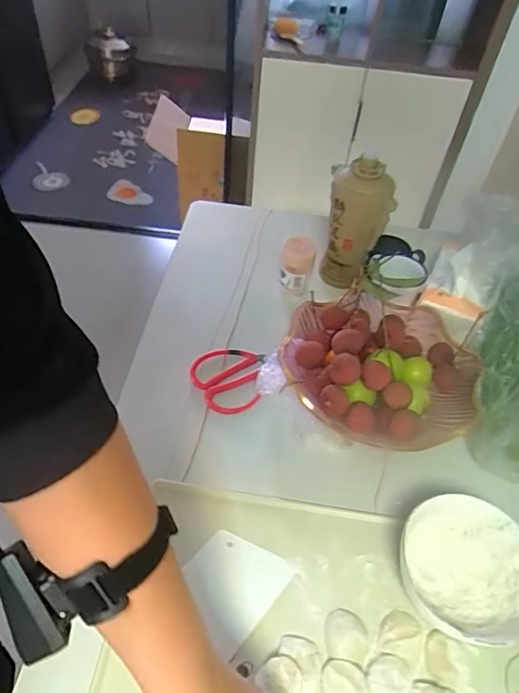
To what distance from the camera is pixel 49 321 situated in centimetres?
28.5

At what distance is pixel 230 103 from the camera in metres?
2.20

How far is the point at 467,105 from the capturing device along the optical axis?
1.31 metres

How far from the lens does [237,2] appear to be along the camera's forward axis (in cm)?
167.6

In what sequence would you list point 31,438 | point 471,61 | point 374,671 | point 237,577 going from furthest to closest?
point 471,61 → point 237,577 → point 374,671 → point 31,438

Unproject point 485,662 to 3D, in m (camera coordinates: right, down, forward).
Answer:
(0.209, 0.292, 0.464)

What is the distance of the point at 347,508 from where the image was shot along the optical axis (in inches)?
21.96

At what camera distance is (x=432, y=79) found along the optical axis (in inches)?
49.29

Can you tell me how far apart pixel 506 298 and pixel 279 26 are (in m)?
0.97

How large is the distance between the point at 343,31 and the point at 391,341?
40.76 inches

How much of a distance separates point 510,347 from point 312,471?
29.6cm

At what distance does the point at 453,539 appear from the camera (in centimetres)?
51.4

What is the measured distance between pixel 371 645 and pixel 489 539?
156mm

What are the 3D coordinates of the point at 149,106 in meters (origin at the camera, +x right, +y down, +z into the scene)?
(-0.524, -1.141, 2.368)

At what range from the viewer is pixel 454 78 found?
1.24 m

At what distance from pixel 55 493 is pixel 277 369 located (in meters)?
0.36

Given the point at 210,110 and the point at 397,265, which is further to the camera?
the point at 210,110

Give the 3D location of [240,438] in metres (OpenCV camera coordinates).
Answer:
(-0.024, 0.113, 0.614)

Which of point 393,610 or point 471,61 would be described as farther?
point 471,61

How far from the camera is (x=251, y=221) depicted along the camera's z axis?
0.88 metres

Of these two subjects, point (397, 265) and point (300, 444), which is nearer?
point (300, 444)

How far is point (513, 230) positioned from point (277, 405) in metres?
0.39

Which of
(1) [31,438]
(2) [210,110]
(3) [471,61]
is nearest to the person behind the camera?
(1) [31,438]
